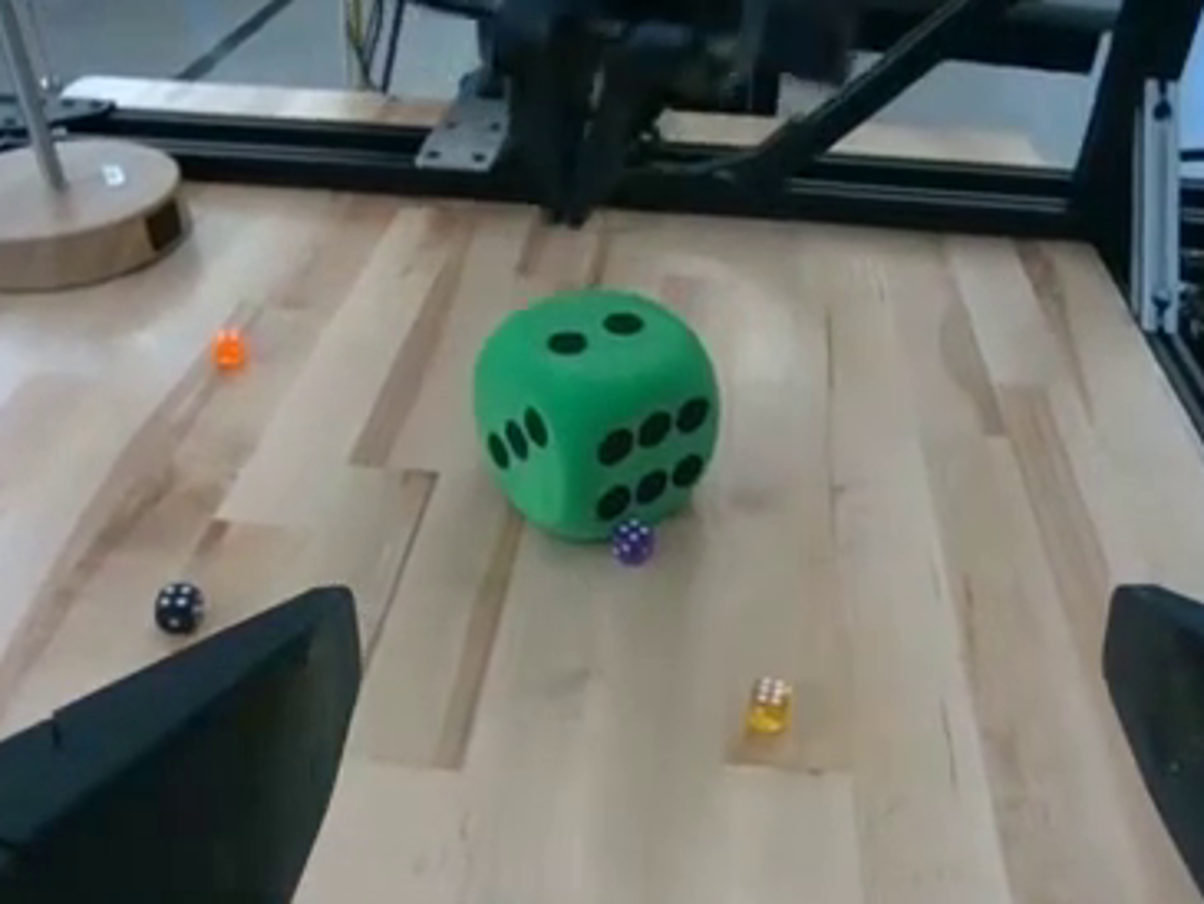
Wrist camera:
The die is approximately 9.8 cm in width.
